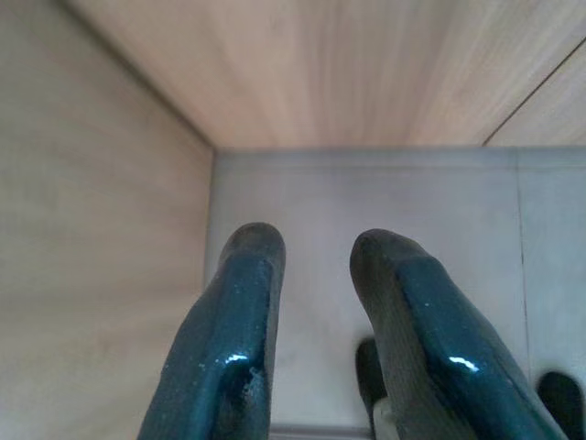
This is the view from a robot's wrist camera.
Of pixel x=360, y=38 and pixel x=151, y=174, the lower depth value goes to pixel x=360, y=38.
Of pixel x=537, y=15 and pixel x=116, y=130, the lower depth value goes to pixel x=537, y=15.
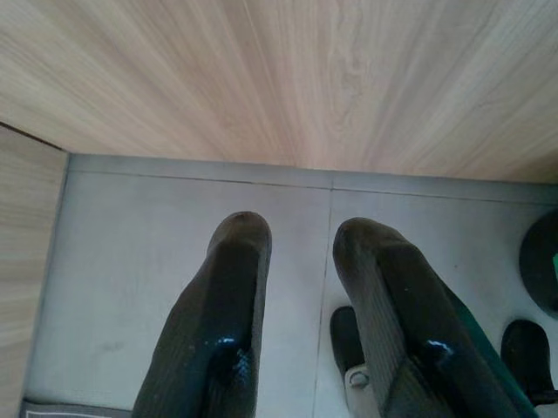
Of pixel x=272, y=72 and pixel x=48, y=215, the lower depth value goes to pixel x=272, y=72.
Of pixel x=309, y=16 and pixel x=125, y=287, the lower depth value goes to pixel x=309, y=16.
